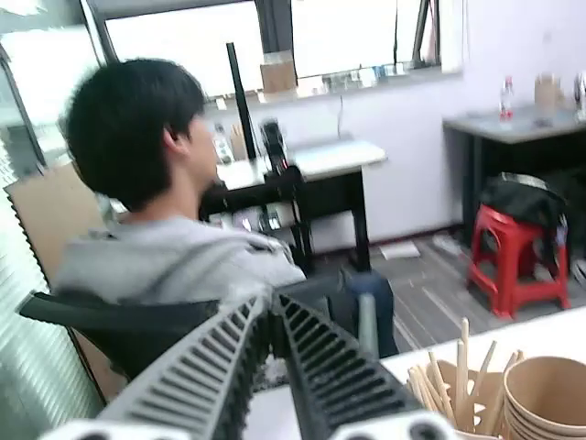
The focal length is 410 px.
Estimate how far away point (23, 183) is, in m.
1.038
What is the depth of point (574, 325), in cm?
63.3
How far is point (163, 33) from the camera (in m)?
2.061
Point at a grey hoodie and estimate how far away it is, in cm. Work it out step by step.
Location: (178, 258)
Edges: (175, 217), (180, 302)
Size in the image = √((180 - 175)² + (302 - 217)²) = 85 px
Actual size ≈ 13.4 cm
Distance from the camera = focal length · actual size / size in the image = 410 · 13.4 / 85 = 64.6 cm
